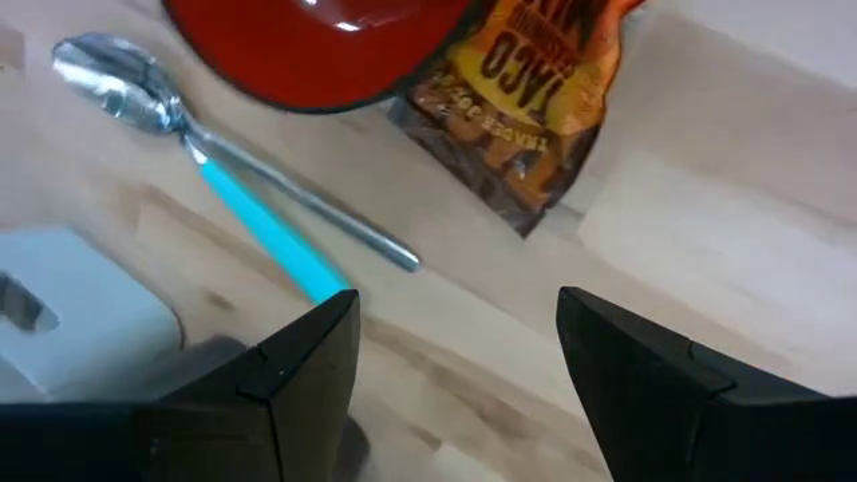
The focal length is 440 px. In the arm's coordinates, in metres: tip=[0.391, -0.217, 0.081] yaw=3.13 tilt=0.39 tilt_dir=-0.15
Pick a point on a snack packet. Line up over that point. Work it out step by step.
Snack packet: pixel (501, 113)
Going straight down, the gripper lands at: (525, 225)
Gap right in the image ≈ -0.012 m
Gap up in the image ≈ 0.045 m
Image right, in the arm's axes = (cos(yaw), sin(yaw)) = (cos(3.13), sin(3.13)) = (-1.000, 0.012)
Image up, in the arm's axes = (-sin(yaw), cos(yaw)) = (-0.012, -1.000)
Move = gap right × image right + gap up × image up = -0.012 × (-1.000, 0.012) + 0.045 × (-0.012, -1.000) = (0.011, -0.045) m
New position = tip + move = (0.391, -0.217) + (0.011, -0.045) = (0.402, -0.262) m
Length of the move = √(0.011² + (-0.045)²) = 0.046 m
Already lined up (within 0.02 m)? 0.046 ≥ 0.02, so no
